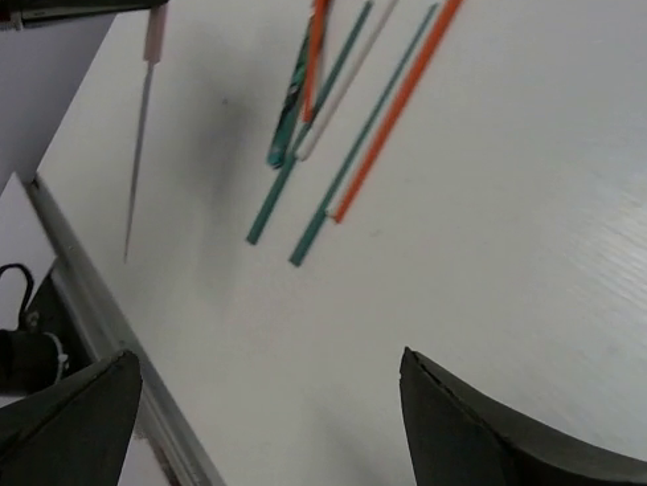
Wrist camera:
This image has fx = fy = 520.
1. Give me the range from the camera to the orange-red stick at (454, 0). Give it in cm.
About 31.5 centimetres
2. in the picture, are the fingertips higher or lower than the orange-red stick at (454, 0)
Lower
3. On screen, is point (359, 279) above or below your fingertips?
Above
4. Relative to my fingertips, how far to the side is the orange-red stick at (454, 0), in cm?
Right by 10.5 centimetres
